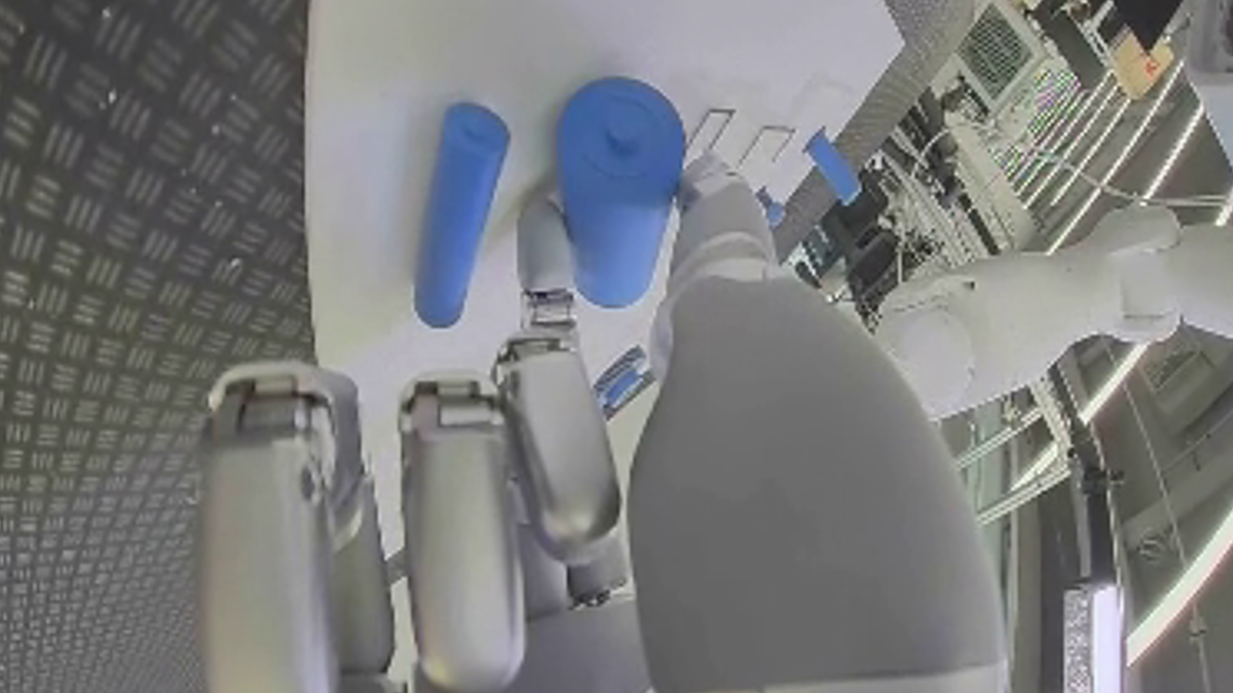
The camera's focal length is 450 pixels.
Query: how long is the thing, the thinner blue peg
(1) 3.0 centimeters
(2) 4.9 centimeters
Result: 2
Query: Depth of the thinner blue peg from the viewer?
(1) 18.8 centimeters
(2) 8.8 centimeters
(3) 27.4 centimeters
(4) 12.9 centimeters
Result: 2
